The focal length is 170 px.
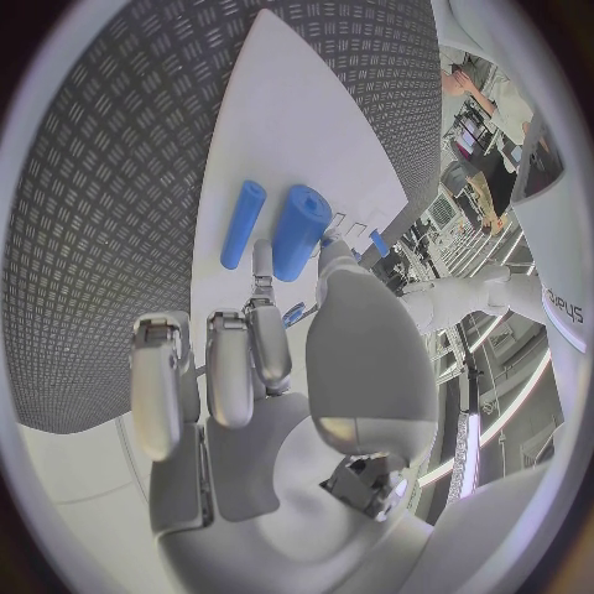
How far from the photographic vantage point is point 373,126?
99mm

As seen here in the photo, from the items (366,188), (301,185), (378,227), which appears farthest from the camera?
(378,227)

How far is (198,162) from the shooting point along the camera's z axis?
65 millimetres

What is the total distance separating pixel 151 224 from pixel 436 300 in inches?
19.98

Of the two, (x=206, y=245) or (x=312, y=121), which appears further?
(x=206, y=245)

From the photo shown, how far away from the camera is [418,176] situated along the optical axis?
220 millimetres

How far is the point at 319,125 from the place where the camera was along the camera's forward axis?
81 mm

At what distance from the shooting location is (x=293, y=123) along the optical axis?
0.073m

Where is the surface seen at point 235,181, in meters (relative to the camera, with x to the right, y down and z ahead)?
(-0.031, -0.052, 0.082)

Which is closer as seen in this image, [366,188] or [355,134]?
[355,134]

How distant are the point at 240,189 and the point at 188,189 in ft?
0.099

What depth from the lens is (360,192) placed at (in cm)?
16.0

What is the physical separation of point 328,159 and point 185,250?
0.115 meters

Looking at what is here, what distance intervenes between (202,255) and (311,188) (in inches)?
3.44

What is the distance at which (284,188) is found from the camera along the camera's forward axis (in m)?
0.106

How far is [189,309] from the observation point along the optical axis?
0.151m

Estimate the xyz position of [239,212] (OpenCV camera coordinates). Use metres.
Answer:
(-0.029, -0.037, 0.086)

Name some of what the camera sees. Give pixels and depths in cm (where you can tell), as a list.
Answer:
- thin rod (241,223): 8.9 cm
- thick cylinder (300,230)
